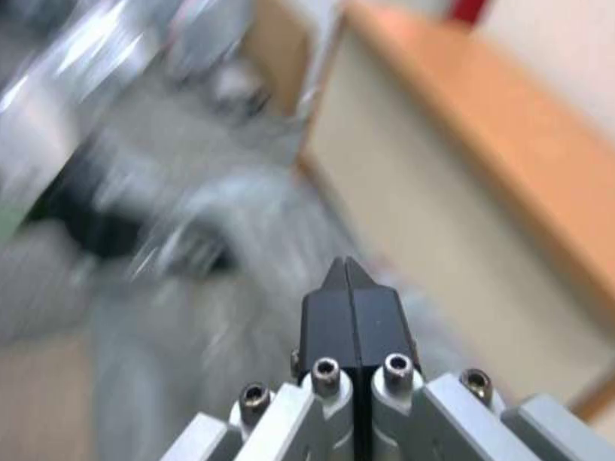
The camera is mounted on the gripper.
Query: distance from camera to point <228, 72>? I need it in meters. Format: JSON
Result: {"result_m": 1.069}
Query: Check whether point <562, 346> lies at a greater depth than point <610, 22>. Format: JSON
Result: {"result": false}
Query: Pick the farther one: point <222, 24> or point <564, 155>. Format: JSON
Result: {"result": "point <222, 24>"}
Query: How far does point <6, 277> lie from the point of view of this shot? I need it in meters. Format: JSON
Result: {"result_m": 0.558}
